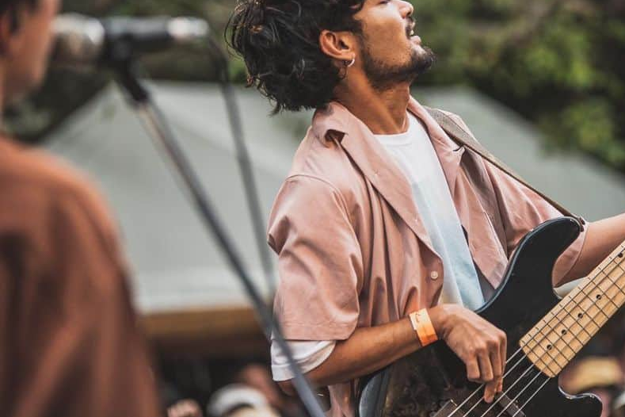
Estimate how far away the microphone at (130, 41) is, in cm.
489.2
